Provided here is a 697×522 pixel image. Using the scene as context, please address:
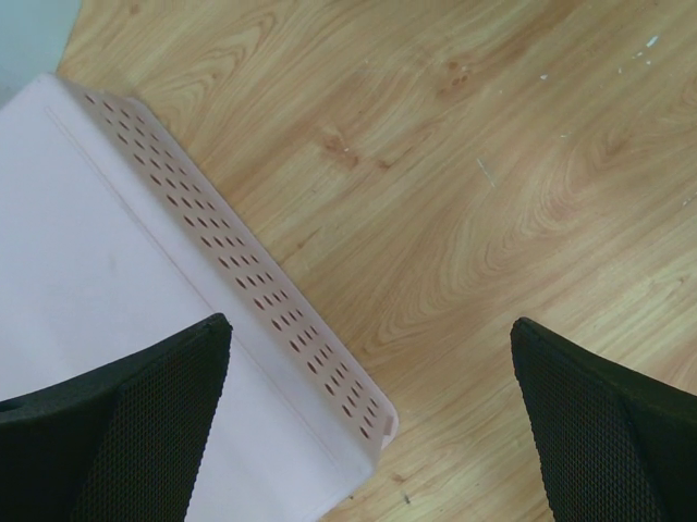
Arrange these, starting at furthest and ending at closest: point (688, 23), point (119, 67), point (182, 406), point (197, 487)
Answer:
point (119, 67)
point (688, 23)
point (197, 487)
point (182, 406)

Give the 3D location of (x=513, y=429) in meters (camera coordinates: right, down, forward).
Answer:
(0.107, 0.109, 0.299)

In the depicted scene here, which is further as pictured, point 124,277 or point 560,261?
point 560,261

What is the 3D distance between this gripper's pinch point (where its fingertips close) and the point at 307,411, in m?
0.10

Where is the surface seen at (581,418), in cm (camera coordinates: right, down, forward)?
(5.0, 3.4, 9.7)

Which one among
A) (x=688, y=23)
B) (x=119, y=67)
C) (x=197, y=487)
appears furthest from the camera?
(x=119, y=67)

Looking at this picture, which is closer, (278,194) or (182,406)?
(182,406)

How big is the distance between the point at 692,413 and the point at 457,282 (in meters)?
0.23

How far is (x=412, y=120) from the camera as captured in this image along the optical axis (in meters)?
0.30

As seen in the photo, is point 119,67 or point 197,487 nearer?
point 197,487

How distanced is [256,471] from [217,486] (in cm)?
2.2

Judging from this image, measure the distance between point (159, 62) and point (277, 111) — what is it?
0.09 m

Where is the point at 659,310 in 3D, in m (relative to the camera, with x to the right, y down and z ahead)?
(0.197, 0.031, 0.287)

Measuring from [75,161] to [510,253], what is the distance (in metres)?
0.25

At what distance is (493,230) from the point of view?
299 mm

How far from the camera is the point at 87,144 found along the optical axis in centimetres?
24.6

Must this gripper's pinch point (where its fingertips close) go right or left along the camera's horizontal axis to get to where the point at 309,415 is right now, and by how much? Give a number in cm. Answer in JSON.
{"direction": "left", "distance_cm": 2.5}

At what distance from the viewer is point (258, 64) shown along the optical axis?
318 mm

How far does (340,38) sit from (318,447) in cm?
25.2

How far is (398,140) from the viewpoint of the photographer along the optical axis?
0.31 meters

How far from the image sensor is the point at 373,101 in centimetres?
30.9

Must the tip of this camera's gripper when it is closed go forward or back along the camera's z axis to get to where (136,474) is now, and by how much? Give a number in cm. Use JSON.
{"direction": "back", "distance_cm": 5.5}

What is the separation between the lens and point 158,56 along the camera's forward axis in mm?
327

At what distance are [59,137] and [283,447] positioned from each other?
194mm

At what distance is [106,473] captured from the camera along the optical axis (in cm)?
8.3

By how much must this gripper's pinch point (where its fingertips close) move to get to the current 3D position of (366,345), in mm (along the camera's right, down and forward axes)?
(6, 36, 161)

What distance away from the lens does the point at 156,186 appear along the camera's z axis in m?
0.26
